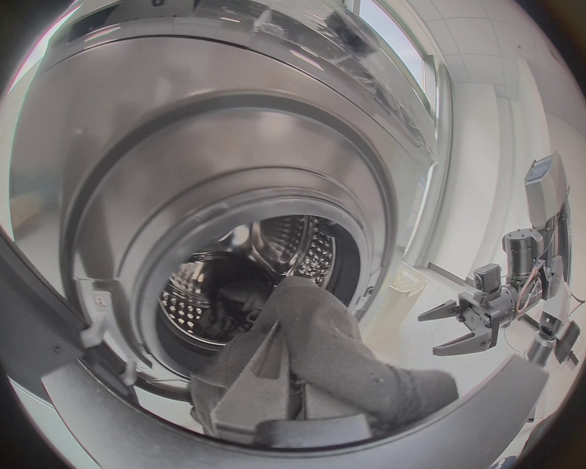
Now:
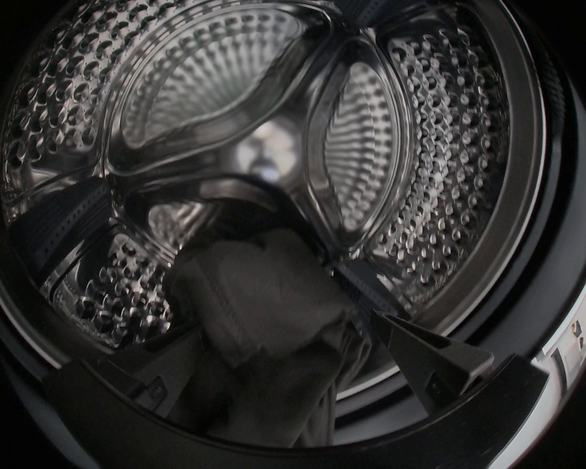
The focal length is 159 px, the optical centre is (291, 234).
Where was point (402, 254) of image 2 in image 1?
[312, 275]
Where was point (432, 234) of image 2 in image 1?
[324, 264]
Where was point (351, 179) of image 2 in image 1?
[279, 240]
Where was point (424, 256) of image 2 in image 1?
[321, 275]
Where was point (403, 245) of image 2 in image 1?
[312, 270]
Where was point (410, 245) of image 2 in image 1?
[315, 270]
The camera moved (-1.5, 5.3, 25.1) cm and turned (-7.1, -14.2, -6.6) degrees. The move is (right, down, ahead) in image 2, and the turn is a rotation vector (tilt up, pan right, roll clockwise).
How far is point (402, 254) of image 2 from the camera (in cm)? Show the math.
In image 1: (312, 275)
Lens distortion: too large to triangulate
Estimated depth ≈ 24.5 cm
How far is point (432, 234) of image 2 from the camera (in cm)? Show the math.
In image 1: (324, 264)
Lens distortion: too large to triangulate
Estimated depth ≈ 20.0 cm
